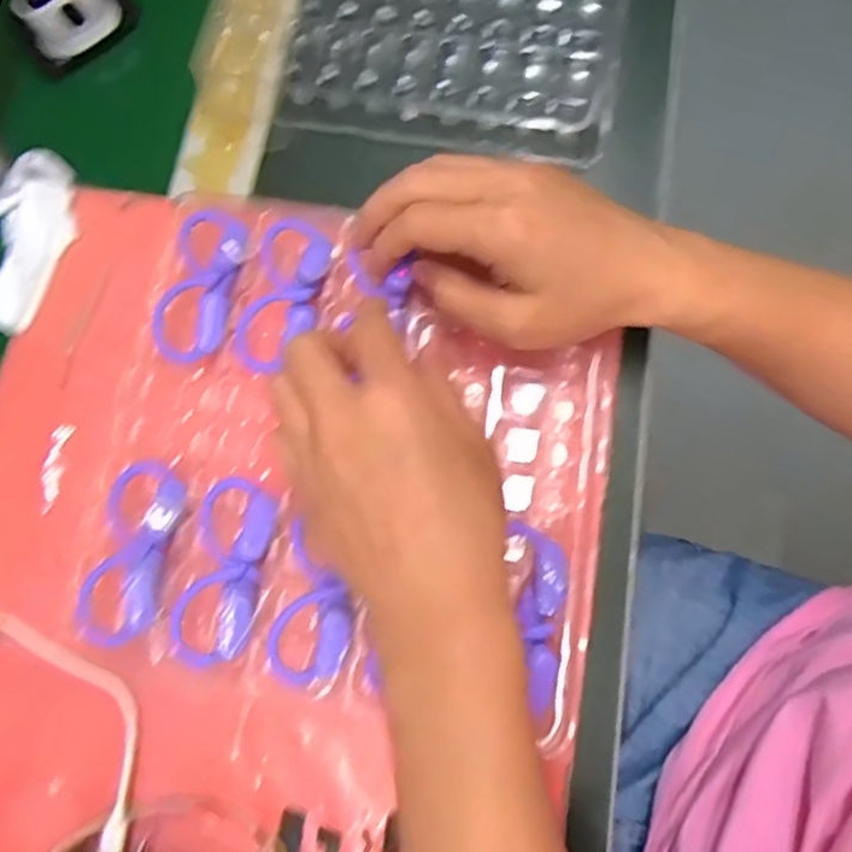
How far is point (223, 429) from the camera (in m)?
0.355
